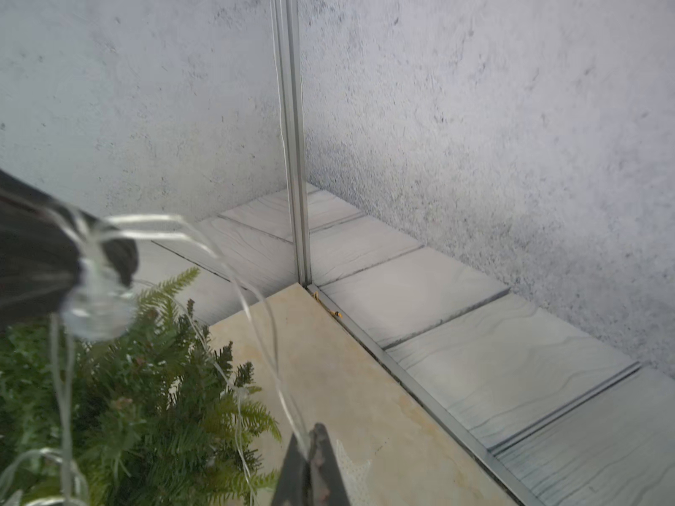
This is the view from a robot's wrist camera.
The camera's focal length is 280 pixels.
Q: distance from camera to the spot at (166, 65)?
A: about 39.4 cm
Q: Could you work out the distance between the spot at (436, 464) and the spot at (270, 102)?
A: about 58.6 cm
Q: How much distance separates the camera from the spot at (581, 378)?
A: about 33.8 cm
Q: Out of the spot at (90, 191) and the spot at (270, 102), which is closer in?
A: the spot at (90, 191)
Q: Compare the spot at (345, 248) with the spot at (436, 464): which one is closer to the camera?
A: the spot at (436, 464)
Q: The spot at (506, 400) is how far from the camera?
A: about 37.9 cm
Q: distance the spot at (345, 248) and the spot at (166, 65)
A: about 40.6 cm
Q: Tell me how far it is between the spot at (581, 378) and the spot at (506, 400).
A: about 8.3 cm
